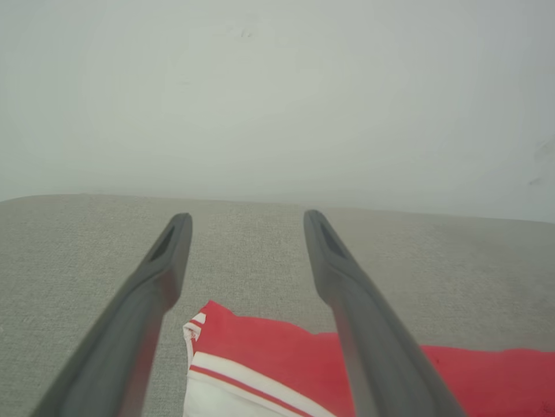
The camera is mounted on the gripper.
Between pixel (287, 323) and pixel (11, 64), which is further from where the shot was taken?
Pixel (11, 64), it's more distant.
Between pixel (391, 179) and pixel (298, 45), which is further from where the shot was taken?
Pixel (391, 179), it's more distant.
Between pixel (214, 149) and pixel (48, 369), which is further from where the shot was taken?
Pixel (214, 149), it's more distant.
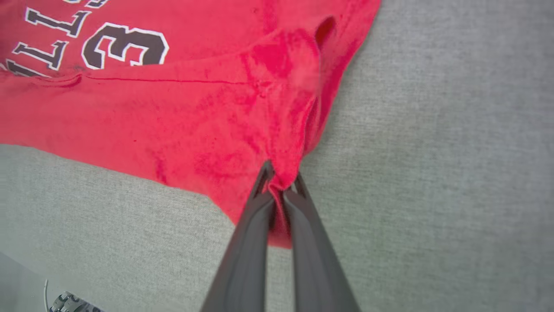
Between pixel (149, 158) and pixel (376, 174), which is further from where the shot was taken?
Pixel (149, 158), it's more distant.
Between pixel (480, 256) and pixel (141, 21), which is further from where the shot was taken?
Pixel (141, 21), it's more distant.
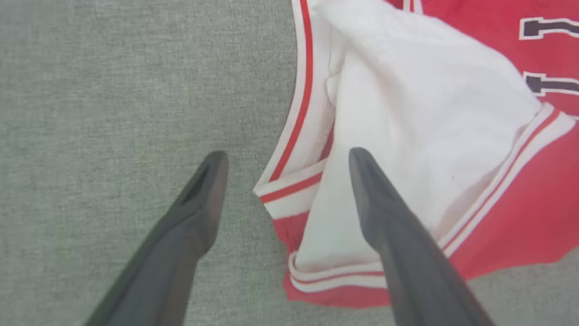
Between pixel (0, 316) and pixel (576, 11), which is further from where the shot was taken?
Pixel (576, 11), it's more distant.
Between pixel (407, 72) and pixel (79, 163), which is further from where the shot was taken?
Pixel (79, 163), it's more distant.
